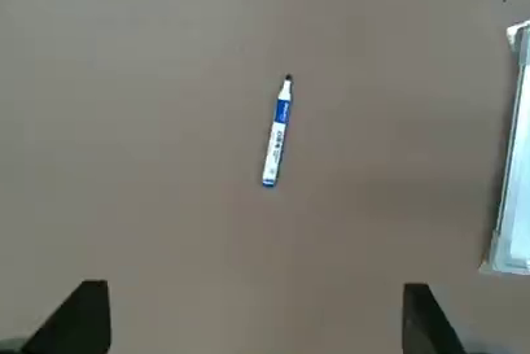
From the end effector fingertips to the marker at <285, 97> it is 447 mm.
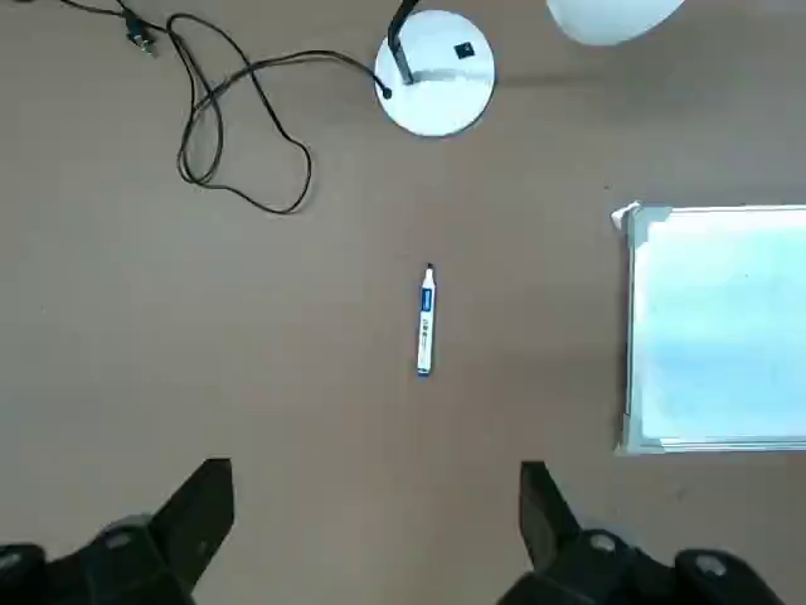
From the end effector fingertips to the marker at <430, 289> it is 449 mm.
